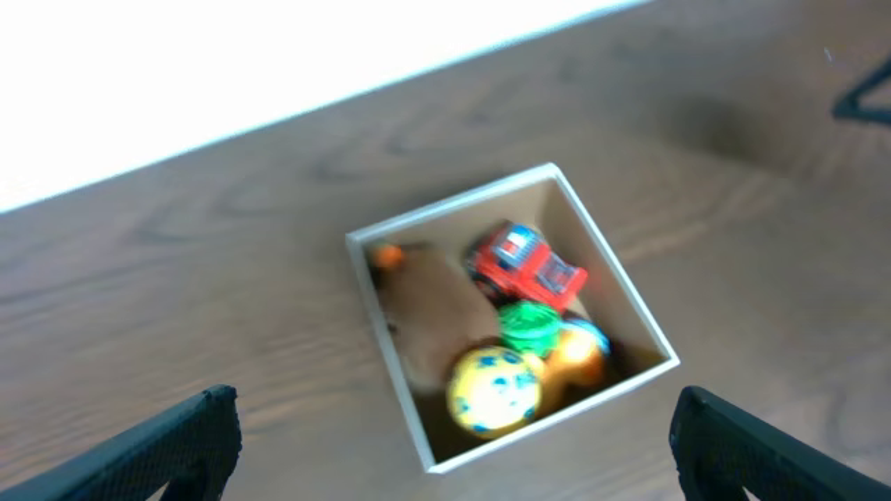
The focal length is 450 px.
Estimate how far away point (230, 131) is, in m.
0.544
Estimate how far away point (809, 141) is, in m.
0.525
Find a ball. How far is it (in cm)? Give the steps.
Position in the image: (493, 395)
Opposite edges: (479, 436), (510, 349)
Size in the image = sqrt((510 - 479)**2 + (436 - 349)**2) = 92 px
Actual size ~ 6.2 cm
Distance = focal length * actual size / size in the image = 450 * 6.2 / 92 = 30.3 cm
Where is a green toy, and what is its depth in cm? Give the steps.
Position in the image: (531, 319)
Opposite edges: (501, 322), (558, 334)
Size in the image = sqrt((558 - 501)**2 + (334 - 322)**2) = 58 px
Actual size ~ 4.6 cm
Distance = focal length * actual size / size in the image = 450 * 4.6 / 58 = 35.7 cm
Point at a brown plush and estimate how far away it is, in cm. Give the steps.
Position in the image: (440, 313)
Opposite edges: (389, 270), (459, 355)
Size in the image = sqrt((459 - 389)**2 + (355 - 270)**2) = 110 px
Actual size ~ 9.0 cm
Distance = focal length * actual size / size in the image = 450 * 9.0 / 110 = 36.8 cm
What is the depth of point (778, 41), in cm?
60.1
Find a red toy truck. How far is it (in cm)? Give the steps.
Position in the image: (515, 266)
Opposite edges: (502, 300), (546, 243)
Size in the image = sqrt((546 - 502)**2 + (300 - 243)**2) = 72 px
Actual size ~ 6.7 cm
Distance = focal length * actual size / size in the image = 450 * 6.7 / 72 = 41.9 cm
